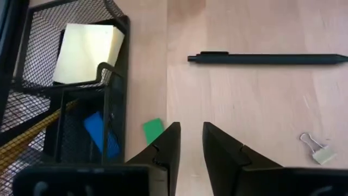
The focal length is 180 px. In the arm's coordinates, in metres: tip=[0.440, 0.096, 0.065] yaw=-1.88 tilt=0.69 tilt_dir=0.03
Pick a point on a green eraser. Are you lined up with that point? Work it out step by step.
Green eraser: pixel (153, 131)
Where the gripper would land if it went straight down: (205, 138)
Gap right in the picture ≈ -0.055 m
Gap up in the picture ≈ 0.010 m
Picture right, in the arm's axes = (cos(yaw), sin(yaw)) = (cos(-1.88), sin(-1.88)) = (-0.304, -0.953)
Picture up, in the arm's axes = (-sin(yaw), cos(yaw)) = (0.953, -0.304)
Move = gap right * picture right + gap up * picture up = -0.055 * (-0.304, -0.953) + 0.010 * (0.953, -0.304) = (0.026, 0.049) m
New position = tip + move = (0.440, 0.096) + (0.026, 0.049) = (0.466, 0.145) m
Length of the move = sqrt(0.026^2 + 0.049^2) = 0.055 m
Lined up (within 0.02 m)? 0.055 >= 0.02, so no
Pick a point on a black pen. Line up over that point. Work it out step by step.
Black pen: pixel (267, 57)
Where the gripper would land if it went straight down: (205, 138)
Gap right in the picture ≈ 0.067 m
Gap up in the picture ≈ 0.077 m
Picture right, in the arm's axes = (cos(yaw), sin(yaw)) = (cos(-1.88), sin(-1.88)) = (-0.304, -0.953)
Picture up, in the arm's axes = (-sin(yaw), cos(yaw)) = (0.953, -0.304)
Move = gap right * picture right + gap up * picture up = 0.067 * (-0.304, -0.953) + 0.077 * (0.953, -0.304) = (0.053, -0.087) m
New position = tip + move = (0.440, 0.096) + (0.053, -0.087) = (0.493, 0.009) m
Length of the move = sqrt(0.053^2 + (-0.087)^2) = 0.102 m
Lined up already (within 0.02 m)? 0.102 >= 0.02, so no
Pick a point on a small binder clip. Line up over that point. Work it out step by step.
Small binder clip: pixel (314, 149)
Where the gripper would land if it went straight down: (205, 138)
Gap right in the picture ≈ 0.094 m
Gap up in the picture ≈ -0.011 m
Picture right, in the arm's axes = (cos(yaw), sin(yaw)) = (cos(-1.88), sin(-1.88)) = (-0.304, -0.953)
Picture up, in the arm's axes = (-sin(yaw), cos(yaw)) = (0.953, -0.304)
Move = gap right * picture right + gap up * picture up = 0.094 * (-0.304, -0.953) + (-0.011) * (0.953, -0.304) = (-0.039, -0.086) m
New position = tip + move = (0.440, 0.096) + (-0.039, -0.086) = (0.401, 0.010) m
Length of the move = sqrt((-0.039)^2 + (-0.086)^2) = 0.094 m
Lined up already (within 0.02 m)? 0.094 >= 0.02, so no
